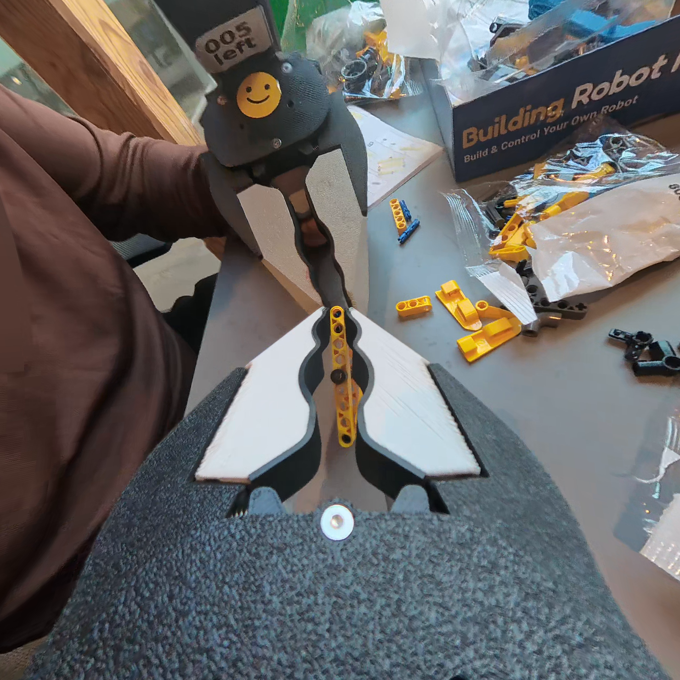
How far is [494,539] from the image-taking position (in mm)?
50

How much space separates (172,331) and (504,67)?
1.420 ft

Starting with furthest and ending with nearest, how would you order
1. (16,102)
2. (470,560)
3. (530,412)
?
(16,102), (530,412), (470,560)

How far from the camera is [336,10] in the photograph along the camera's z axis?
306 mm

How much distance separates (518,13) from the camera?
250mm

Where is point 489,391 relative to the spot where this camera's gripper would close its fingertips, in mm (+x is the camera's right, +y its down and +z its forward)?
(84, 43, 7)

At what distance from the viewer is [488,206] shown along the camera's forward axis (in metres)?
0.212

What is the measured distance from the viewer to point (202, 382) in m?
0.242

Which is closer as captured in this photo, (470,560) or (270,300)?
(470,560)

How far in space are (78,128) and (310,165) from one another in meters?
0.295

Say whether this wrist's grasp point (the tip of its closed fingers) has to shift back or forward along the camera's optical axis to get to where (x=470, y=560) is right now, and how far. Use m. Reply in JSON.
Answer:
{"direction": "back", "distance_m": 0.106}

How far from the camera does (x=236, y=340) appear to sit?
0.251 meters

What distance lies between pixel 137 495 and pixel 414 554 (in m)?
0.056

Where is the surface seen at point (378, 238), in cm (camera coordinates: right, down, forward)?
(3.4, -8.8, 24.7)

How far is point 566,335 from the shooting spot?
159 mm

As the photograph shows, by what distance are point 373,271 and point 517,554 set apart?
8.10 inches

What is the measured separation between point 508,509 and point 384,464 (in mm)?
26

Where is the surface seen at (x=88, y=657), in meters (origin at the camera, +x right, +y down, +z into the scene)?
(-0.033, 0.042, 0.038)

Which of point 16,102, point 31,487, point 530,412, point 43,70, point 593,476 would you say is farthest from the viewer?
point 43,70

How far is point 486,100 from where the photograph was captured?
191 millimetres

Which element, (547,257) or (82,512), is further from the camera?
(82,512)

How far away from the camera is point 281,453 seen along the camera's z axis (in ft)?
0.221

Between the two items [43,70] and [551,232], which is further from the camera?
[43,70]

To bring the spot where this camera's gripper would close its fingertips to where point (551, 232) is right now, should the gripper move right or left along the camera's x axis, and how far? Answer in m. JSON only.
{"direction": "right", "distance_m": 0.115}

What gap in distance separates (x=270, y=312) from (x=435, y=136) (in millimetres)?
240

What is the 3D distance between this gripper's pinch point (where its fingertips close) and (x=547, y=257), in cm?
11.5

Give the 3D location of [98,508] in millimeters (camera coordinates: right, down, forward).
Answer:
(-203, 142, 240)
